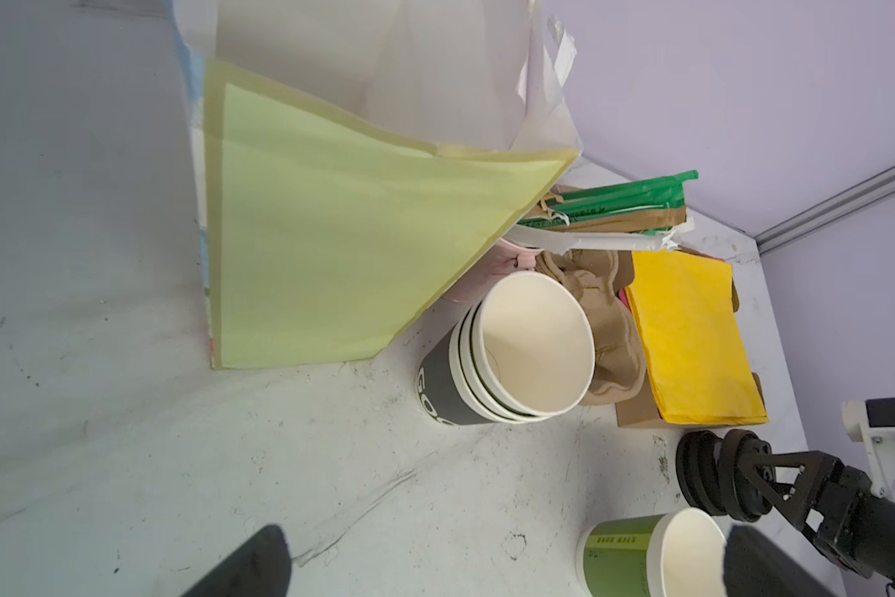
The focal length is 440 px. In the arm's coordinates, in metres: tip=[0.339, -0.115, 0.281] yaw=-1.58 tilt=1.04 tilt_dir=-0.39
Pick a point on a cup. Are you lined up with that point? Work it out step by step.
Cup: pixel (636, 580)
Spot straight below the gripper: (299, 545)
Gap right in the image ≈ 0.229 m
Gap up in the image ≈ -0.026 m
Image right, in the arm's axes = (cos(yaw), sin(yaw)) = (cos(-1.58), sin(-1.58)) = (-0.009, -1.000)
Image up, in the arm's axes = (-sin(yaw), cos(yaw)) = (1.000, -0.009)
Move = gap right × image right + gap up × image up = 0.229 × (-0.009, -1.000) + (-0.026) × (1.000, -0.009) = (-0.028, -0.229) m
Goal = tip + move = (0.339, -0.115) + (-0.028, -0.229) = (0.311, -0.344) m
Distance to move = √((-0.028)² + (-0.229)²) = 0.231 m
Lined up (within 0.02 m)? 0.231 ≥ 0.02, so no
